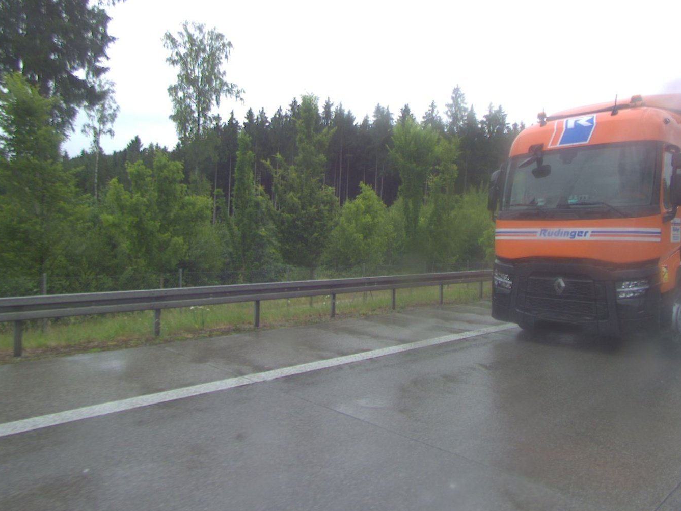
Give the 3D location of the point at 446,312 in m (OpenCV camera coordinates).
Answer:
(2.40, 1.24, 11.77)

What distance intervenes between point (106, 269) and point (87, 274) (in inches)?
93.5

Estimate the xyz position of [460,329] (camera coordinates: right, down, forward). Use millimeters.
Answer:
(2117, 1272, 9180)

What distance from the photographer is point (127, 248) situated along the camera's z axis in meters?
11.4

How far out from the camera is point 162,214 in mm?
11796

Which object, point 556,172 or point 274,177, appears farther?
point 274,177

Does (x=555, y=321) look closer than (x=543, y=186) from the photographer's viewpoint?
Yes

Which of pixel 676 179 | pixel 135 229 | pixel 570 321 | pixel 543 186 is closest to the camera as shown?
pixel 676 179

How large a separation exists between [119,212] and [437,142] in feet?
36.7

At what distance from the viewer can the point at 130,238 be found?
427 inches

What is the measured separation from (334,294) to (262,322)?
5.52 feet

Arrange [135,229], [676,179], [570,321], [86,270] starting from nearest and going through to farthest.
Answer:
[676,179] → [570,321] → [135,229] → [86,270]

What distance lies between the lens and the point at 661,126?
737 centimetres

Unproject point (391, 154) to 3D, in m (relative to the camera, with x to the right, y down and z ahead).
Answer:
(1.81, -3.47, 18.19)

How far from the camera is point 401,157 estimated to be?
1797 cm

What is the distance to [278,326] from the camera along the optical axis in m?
9.27

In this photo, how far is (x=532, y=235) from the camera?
8376 mm

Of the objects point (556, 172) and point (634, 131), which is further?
point (556, 172)

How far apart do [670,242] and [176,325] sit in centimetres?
774

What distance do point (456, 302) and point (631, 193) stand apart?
6226 mm

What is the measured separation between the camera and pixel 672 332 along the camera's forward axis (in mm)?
7094

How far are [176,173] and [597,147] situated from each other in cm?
888

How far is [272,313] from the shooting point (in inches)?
458
